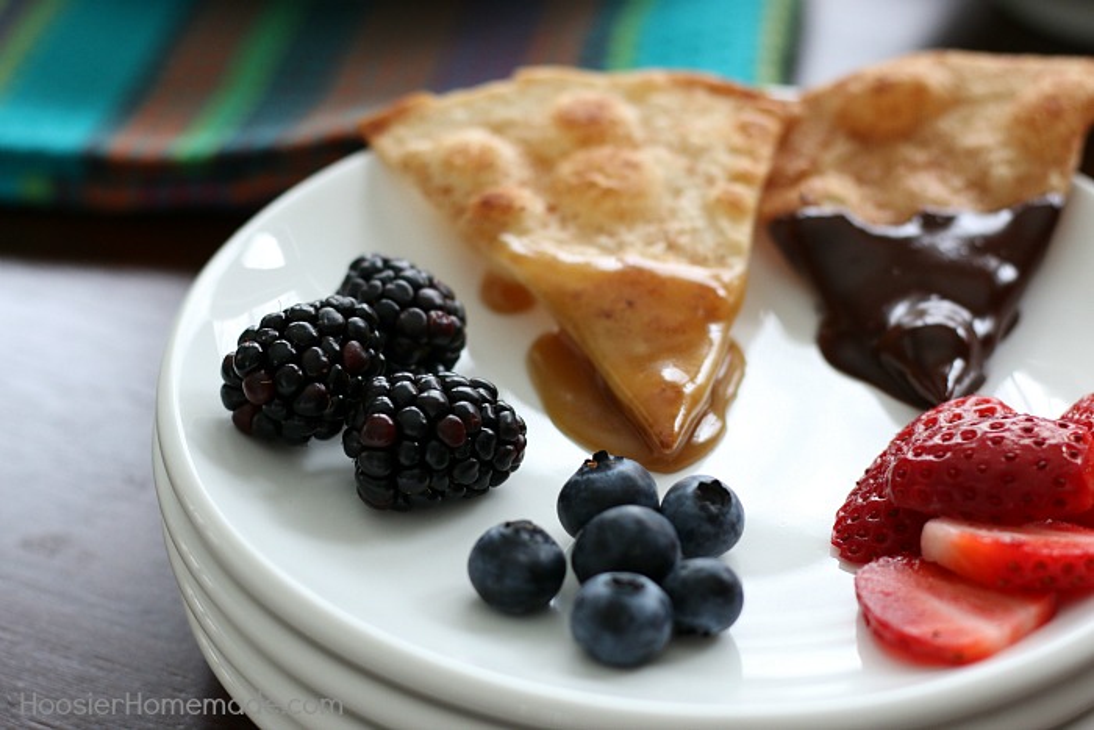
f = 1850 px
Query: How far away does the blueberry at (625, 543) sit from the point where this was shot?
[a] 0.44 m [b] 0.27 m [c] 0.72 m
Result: b
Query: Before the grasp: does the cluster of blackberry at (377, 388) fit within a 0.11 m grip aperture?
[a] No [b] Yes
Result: b
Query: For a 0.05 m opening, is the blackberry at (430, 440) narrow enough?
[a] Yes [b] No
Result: a
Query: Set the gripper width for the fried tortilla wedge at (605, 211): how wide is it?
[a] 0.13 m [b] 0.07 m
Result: b
